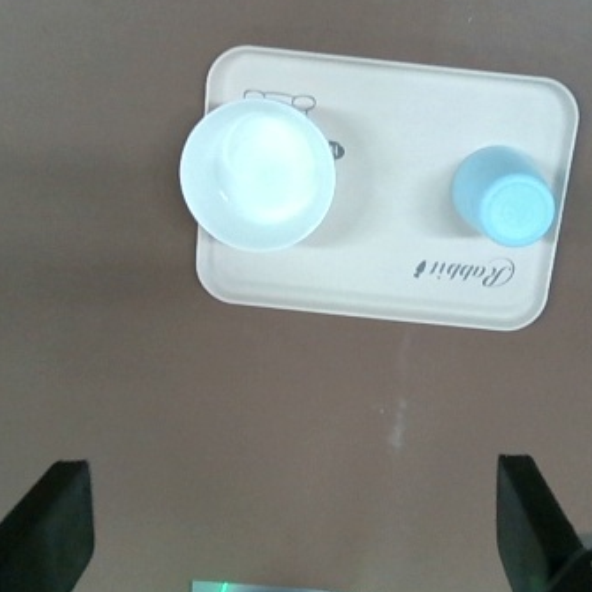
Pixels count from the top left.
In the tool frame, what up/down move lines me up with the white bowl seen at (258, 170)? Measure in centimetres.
6.0 centimetres up.
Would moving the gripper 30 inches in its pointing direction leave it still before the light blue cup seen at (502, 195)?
No.
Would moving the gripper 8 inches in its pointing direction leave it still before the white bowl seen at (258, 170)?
Yes.
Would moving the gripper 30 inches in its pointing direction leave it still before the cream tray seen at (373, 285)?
No.
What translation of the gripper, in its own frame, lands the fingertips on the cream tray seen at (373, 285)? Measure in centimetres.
3.8 centimetres right, then 4.1 centimetres down, then 43.4 centimetres forward.
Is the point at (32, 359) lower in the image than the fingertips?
No.
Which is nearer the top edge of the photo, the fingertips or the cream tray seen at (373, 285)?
The cream tray seen at (373, 285).
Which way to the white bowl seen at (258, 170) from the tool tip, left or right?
Left.
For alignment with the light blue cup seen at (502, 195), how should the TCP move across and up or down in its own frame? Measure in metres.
0.125 metres right, then 0.045 metres up.
